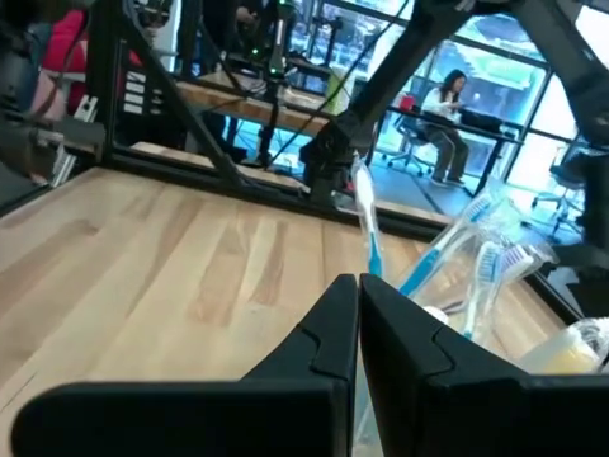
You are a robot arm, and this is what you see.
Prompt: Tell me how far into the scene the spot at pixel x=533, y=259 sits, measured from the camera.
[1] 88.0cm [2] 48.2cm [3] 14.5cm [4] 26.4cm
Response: 4

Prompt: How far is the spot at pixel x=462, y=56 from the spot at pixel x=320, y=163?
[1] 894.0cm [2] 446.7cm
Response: 2

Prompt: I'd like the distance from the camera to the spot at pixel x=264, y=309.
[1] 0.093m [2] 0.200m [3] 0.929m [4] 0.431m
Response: 4

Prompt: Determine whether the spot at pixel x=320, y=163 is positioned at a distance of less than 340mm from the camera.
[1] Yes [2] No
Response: 2

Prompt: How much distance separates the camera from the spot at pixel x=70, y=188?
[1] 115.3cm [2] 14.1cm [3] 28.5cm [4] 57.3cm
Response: 4

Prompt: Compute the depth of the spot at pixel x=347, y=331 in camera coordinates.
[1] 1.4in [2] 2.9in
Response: 2

